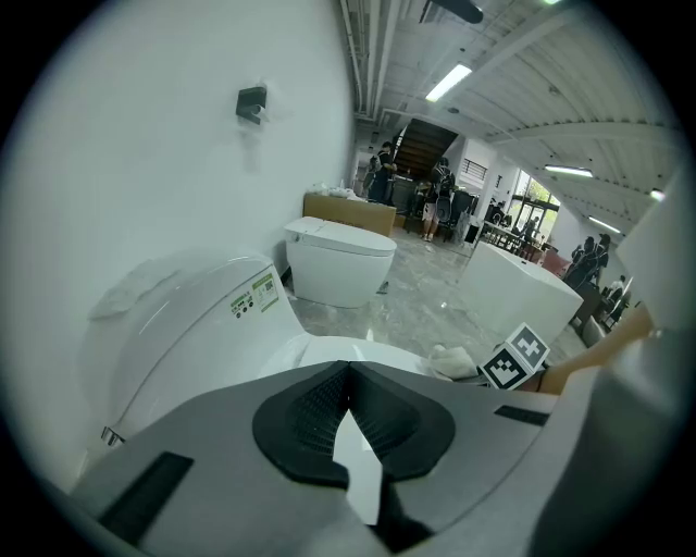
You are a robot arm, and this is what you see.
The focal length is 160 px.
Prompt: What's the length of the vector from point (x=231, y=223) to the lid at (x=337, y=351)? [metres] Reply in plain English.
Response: From point (x=231, y=223) to the lid at (x=337, y=351) it is 0.65 metres.

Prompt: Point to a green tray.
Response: I can't tell, because I don't see any green tray.

